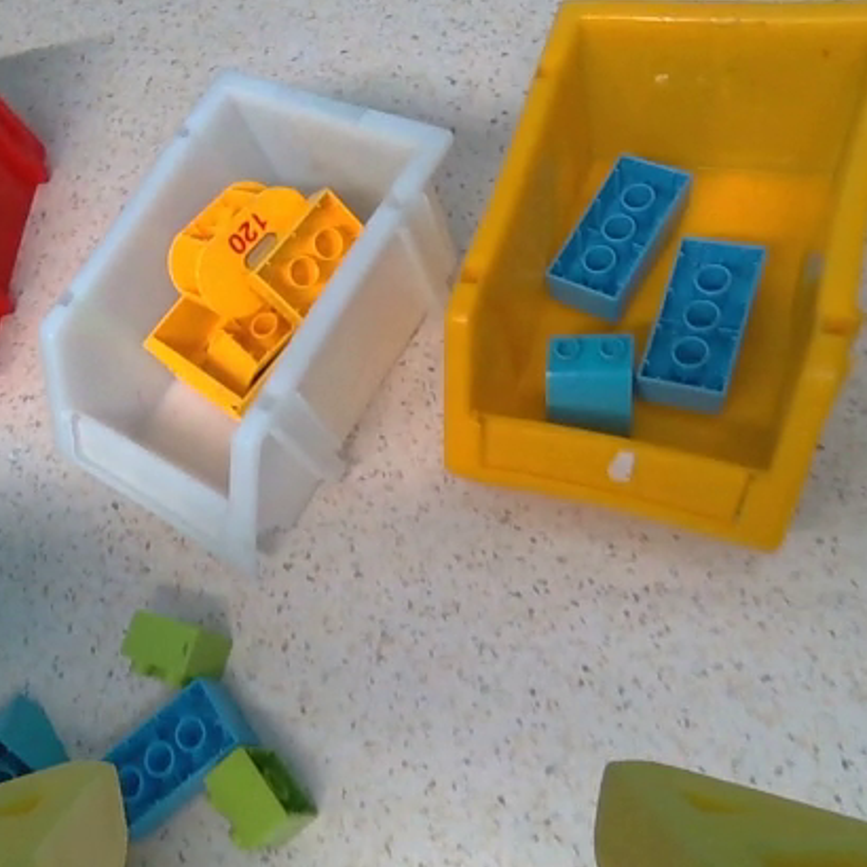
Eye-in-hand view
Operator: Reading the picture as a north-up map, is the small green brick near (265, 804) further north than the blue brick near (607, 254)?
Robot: no
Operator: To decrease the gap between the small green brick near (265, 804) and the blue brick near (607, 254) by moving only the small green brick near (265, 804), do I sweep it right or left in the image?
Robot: right
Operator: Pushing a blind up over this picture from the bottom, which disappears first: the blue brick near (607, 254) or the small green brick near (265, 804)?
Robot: the small green brick
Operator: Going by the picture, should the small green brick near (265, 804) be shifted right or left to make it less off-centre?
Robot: right
